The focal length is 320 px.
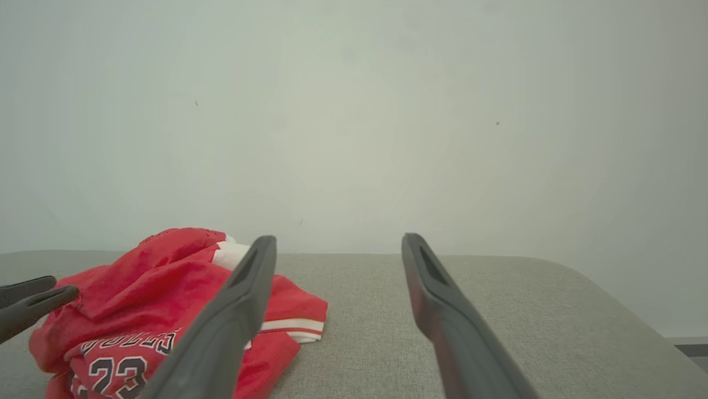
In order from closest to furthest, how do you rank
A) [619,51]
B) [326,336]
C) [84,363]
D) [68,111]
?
[84,363]
[326,336]
[619,51]
[68,111]

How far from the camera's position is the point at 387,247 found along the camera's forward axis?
26.43 inches

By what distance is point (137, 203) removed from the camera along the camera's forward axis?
0.68 meters

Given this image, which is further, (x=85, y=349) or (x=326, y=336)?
(x=326, y=336)

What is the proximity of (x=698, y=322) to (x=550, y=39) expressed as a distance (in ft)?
2.38

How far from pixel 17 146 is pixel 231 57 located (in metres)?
0.54

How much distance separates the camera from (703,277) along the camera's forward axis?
0.64 metres

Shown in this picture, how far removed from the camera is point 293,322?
0.28m

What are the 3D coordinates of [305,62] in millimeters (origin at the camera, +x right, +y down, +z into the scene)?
(-87, -245, 597)

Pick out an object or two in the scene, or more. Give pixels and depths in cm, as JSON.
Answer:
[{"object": "garment", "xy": [131, 328], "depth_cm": 20.3}]

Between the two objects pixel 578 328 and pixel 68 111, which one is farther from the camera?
pixel 68 111

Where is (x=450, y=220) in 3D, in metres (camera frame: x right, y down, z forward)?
(0.198, 0.043, 0.648)

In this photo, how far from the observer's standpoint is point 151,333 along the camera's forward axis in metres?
0.20

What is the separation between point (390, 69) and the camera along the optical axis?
0.59m

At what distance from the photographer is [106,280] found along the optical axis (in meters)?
0.22

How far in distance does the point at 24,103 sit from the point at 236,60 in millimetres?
479

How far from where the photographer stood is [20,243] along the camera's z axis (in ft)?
2.39

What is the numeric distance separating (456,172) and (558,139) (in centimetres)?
19.2
